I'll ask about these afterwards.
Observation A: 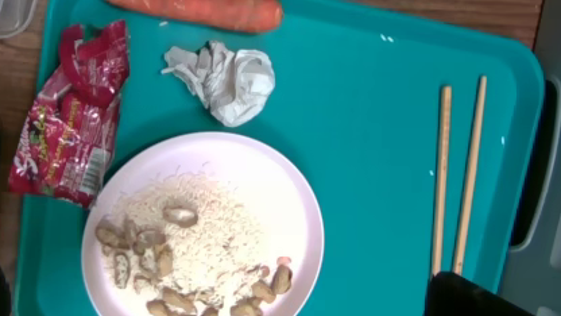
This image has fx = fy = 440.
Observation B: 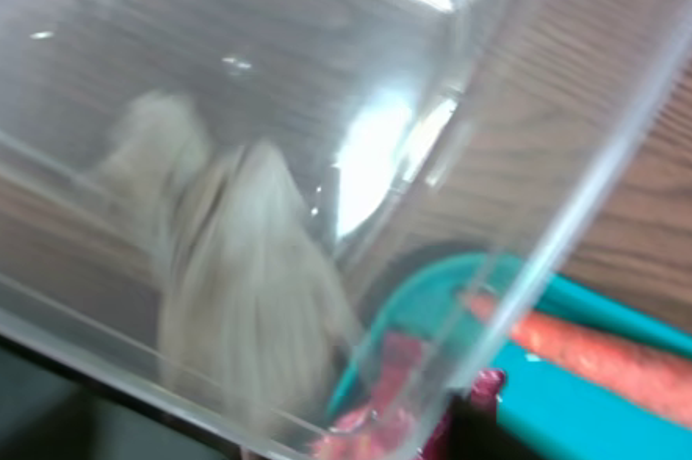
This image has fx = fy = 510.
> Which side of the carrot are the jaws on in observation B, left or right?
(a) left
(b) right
(a)
